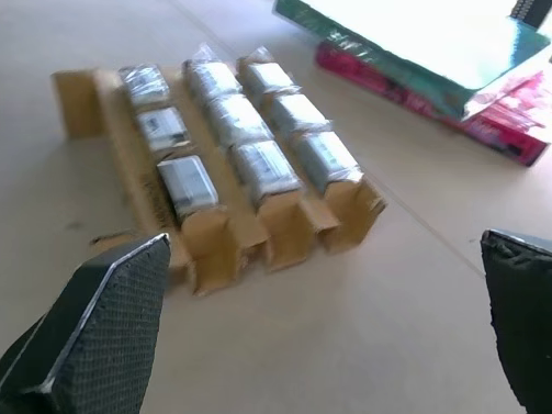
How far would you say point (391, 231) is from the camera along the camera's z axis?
0.30 metres

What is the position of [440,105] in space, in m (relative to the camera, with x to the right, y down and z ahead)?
(0.144, -0.089, 0.380)

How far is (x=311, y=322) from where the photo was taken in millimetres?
245

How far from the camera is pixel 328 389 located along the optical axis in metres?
0.22

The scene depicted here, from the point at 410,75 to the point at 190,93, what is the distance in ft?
0.64

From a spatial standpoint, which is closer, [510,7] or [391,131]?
[391,131]

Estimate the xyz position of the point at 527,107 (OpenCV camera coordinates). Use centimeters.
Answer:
(23.1, -9.2, 39.5)

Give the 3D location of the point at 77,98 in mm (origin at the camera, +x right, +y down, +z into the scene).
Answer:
(-137, -75, 301)

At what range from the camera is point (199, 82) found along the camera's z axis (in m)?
0.31

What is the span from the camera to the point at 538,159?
1.247 ft

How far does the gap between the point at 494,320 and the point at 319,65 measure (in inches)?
15.30

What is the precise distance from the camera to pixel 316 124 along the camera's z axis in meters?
0.29

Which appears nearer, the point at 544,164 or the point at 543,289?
the point at 543,289

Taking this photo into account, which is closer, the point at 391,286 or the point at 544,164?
the point at 391,286

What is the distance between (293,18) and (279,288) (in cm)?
31.1

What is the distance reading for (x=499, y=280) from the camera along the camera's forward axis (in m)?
0.09

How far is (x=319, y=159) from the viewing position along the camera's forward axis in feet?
0.89

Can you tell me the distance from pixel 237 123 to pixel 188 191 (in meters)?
0.07

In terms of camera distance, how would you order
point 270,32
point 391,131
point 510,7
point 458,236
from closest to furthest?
point 458,236 → point 391,131 → point 270,32 → point 510,7

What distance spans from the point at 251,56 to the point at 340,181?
0.14 m

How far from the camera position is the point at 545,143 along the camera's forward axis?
36.7 cm

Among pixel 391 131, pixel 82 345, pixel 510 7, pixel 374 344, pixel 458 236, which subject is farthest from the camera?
pixel 510 7
